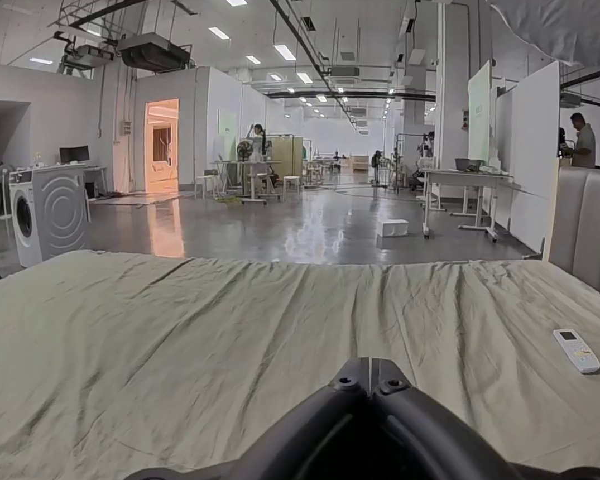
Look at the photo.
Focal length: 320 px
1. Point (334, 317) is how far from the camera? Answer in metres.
~0.681 metres
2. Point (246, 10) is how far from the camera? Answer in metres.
~5.929 metres
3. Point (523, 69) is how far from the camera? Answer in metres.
~4.904 metres
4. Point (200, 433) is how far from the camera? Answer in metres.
~0.371 metres
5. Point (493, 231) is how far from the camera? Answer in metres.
~3.078 metres
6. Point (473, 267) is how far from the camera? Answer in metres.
~0.922 metres
